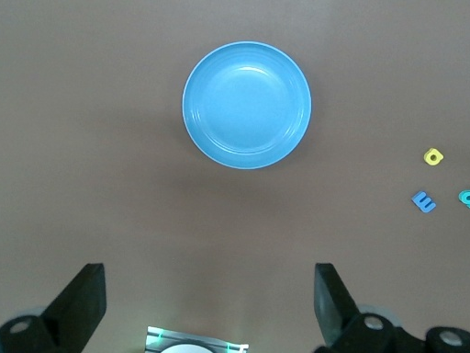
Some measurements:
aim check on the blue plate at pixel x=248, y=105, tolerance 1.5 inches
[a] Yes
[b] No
[b] No

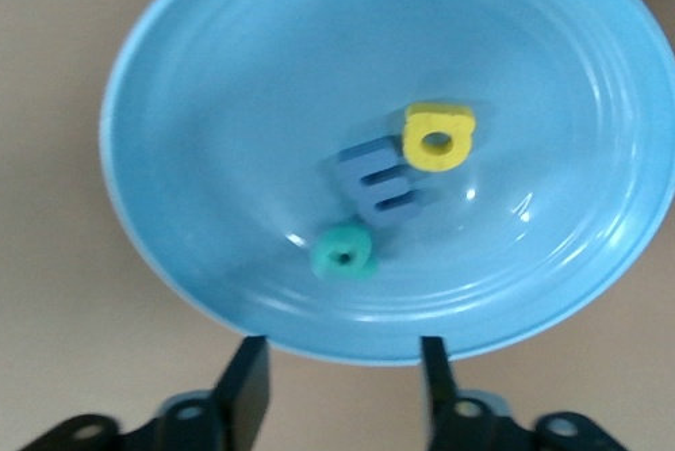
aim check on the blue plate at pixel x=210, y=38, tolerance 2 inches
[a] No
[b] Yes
[a] No

